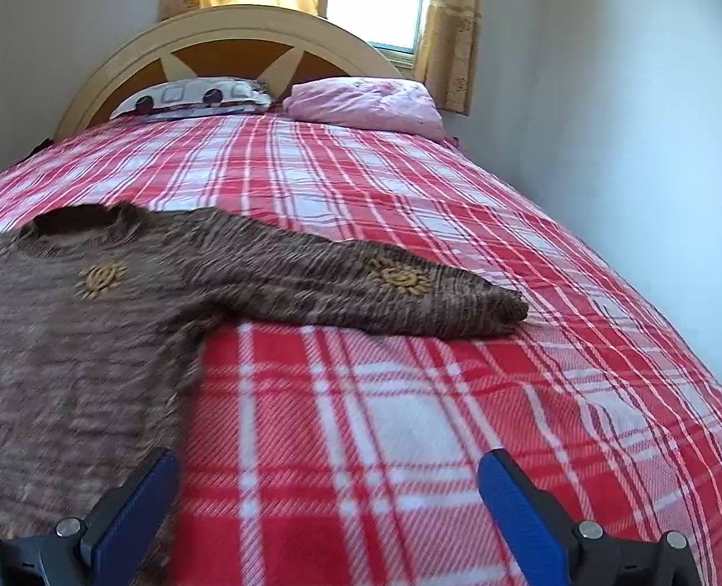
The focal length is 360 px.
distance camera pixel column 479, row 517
13.0 cm

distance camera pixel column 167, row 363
17.4 cm

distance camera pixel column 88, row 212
32.0 cm

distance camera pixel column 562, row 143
155.4 cm

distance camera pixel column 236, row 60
132.0 cm

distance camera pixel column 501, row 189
74.6 cm

